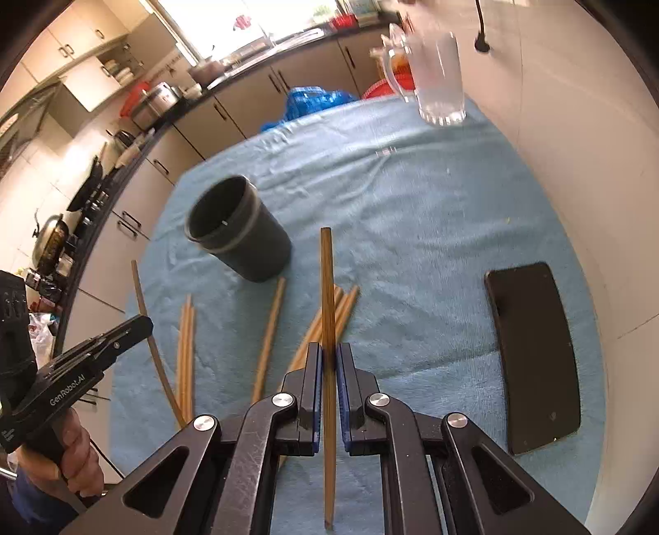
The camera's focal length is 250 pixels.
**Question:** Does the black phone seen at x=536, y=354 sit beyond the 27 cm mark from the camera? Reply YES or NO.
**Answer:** NO

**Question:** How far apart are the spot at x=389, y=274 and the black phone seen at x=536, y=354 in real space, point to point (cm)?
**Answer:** My estimate is 15.6 cm.

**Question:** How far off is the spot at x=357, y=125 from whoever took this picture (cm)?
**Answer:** Close to 36.7 cm.

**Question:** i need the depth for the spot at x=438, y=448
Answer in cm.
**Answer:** 6.2 cm.

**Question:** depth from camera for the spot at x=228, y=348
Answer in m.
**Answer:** About 0.264 m.

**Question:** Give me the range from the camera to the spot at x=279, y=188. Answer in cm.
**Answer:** It's roughly 35.5 cm from the lens.

